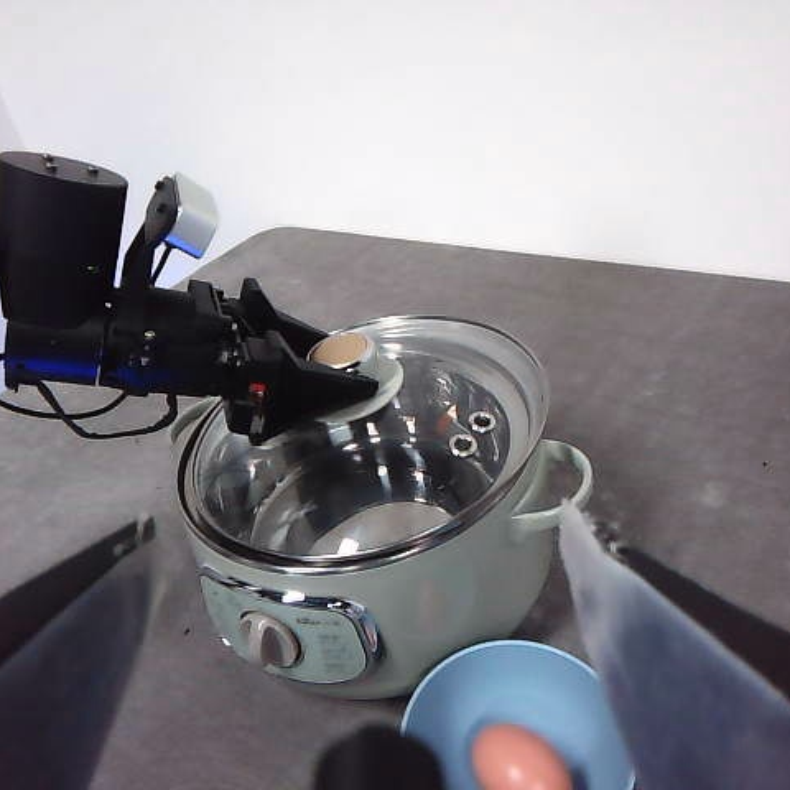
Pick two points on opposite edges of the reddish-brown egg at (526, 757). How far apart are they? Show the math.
Physical span ≈ 4.7 cm
Endpoints: (473, 757), (562, 757)
Apparent span = 562 - 473 = 89 px
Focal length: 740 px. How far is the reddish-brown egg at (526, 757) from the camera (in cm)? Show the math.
Depth = focal length · physical span / apparent span = 740 · 4.7 / 89 = 39.1 cm
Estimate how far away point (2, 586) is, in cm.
62.0
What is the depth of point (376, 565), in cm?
39.0
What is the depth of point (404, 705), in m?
0.47
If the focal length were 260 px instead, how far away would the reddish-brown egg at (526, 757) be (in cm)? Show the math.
Depth = focal length · physical span / apparent span = 260 · 4.7 / 89 = 13.7 cm
